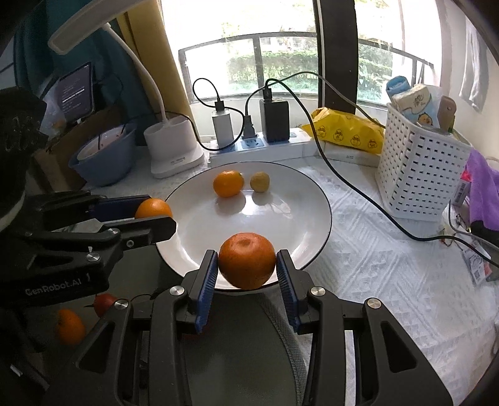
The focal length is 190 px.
If a ripple spread out evenly in all directions from the camera, which object would it pass first, the large orange @ (246, 257) or the small yellow fruit @ (260, 181)?
Options: the large orange | the small yellow fruit
Answer: the large orange
If a lamp at the camera lit two equally pale objects, which would get less light, the large orange @ (246, 257) or the small yellow fruit @ (260, 181)?
Options: the small yellow fruit | the large orange
Answer: the small yellow fruit
If you scatter-plot the objects' pixel coordinates on matplotlib's default y-up axes without inverting them, which of the large orange @ (246, 257) or the small yellow fruit @ (260, 181) is plotted lower?
Options: the small yellow fruit | the large orange
Answer: the small yellow fruit
